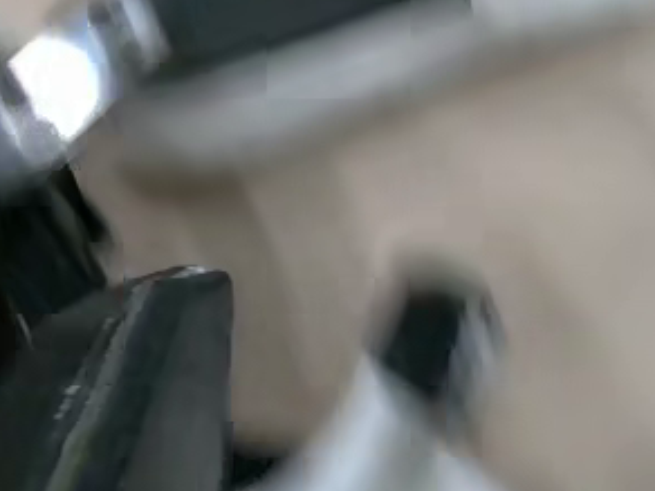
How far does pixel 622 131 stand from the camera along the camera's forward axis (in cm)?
23.1

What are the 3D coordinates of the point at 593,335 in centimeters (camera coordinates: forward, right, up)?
(18.9, 5.8, -2.0)

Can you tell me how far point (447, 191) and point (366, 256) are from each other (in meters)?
0.029

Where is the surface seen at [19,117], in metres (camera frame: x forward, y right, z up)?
(0.162, -0.055, 0.023)

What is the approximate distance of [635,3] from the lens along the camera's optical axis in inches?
10.41

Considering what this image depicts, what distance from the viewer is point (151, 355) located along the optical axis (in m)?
0.075

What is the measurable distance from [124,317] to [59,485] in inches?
0.82

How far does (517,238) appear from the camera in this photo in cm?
21.3

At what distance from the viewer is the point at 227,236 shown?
0.753ft

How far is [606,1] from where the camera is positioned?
0.265m

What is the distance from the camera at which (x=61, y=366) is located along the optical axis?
0.073 metres

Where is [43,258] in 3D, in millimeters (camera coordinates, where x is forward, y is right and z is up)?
(166, -51, -2)

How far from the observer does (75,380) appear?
7.0cm

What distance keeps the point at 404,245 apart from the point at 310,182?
3.5 centimetres

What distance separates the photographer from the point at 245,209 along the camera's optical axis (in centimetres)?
23.4

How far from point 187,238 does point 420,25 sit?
8.8cm
